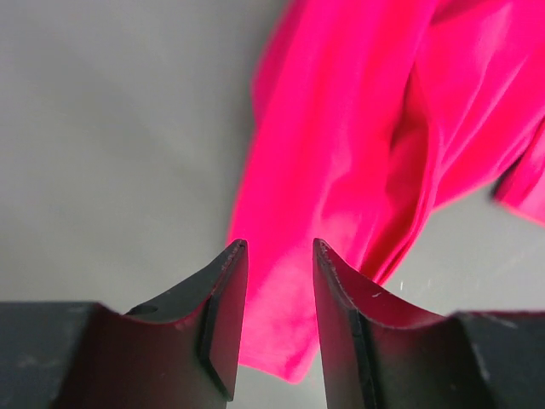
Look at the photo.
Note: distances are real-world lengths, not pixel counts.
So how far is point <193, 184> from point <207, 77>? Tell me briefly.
I get 62 mm.
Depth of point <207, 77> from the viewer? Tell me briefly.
Around 180 mm.
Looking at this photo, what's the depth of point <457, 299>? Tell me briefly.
Approximately 256 mm.
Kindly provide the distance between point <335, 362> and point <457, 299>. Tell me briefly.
Roughly 217 mm in a straight line.
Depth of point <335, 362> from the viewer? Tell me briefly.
The depth is 83 mm.
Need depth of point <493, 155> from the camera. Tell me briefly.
Roughly 190 mm.
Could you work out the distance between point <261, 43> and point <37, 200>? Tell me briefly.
160 mm or so.
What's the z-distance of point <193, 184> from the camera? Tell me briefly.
It's about 202 mm away.
